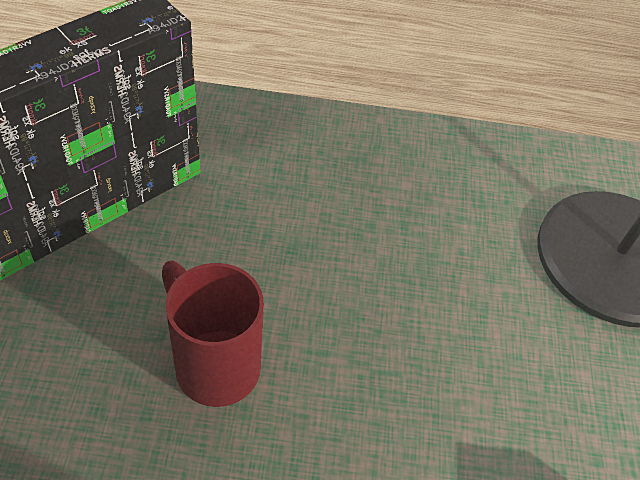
(1) What's the distance between the mug at pixel (214,317) and the point at (21,27) in meters?
Solution: 1.89 metres
(2) Could you tell me how far apart the point at (3,184) and the point at (633,21) really are in meters?
Solution: 2.38 metres
(3) Distance of the mug at pixel (214,317) from the lens in meters?
Solution: 0.62 metres
(4) Of the point at (3,184) and the point at (21,27), which has the smaller depth?
Solution: the point at (3,184)
